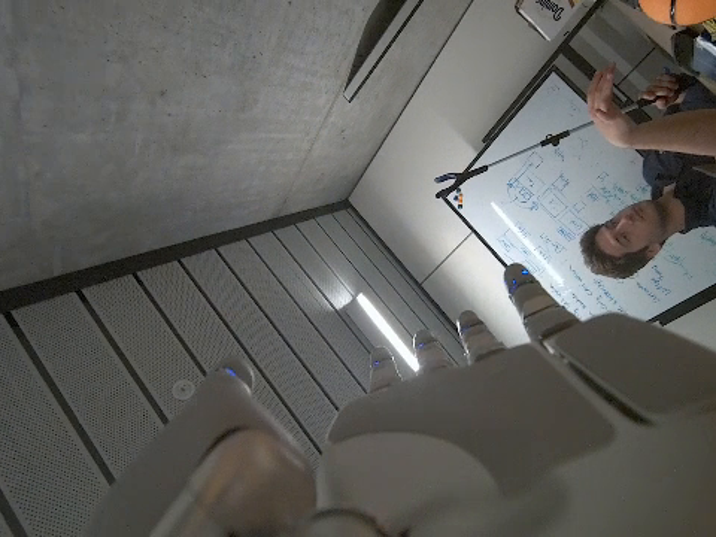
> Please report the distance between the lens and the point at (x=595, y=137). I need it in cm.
152.2 centimeters
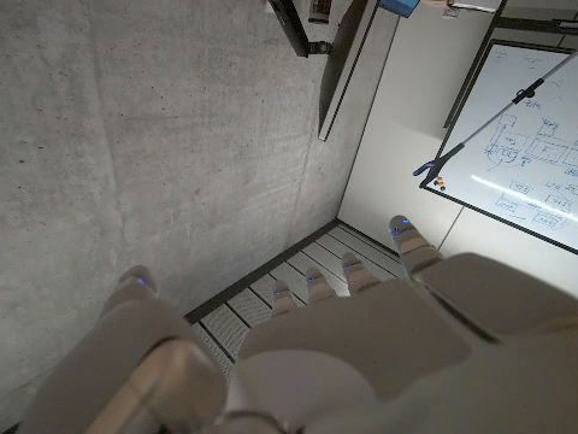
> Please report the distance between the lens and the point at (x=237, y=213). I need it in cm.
148.0 centimeters
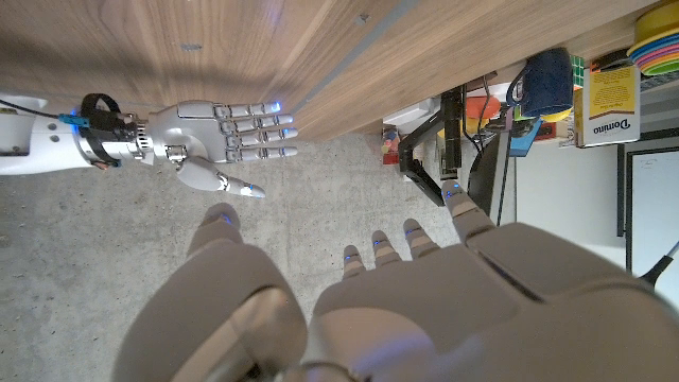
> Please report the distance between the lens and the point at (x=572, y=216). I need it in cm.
163.4 centimeters
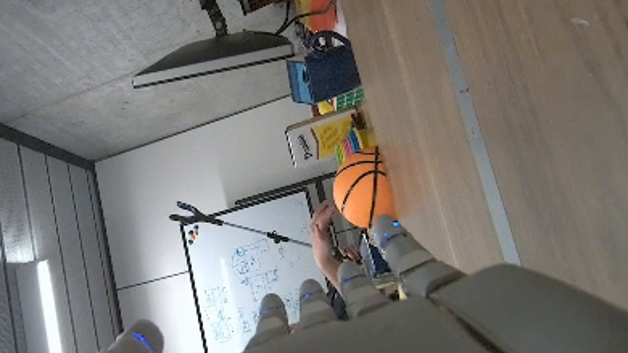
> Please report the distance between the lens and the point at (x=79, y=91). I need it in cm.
163.0 centimeters
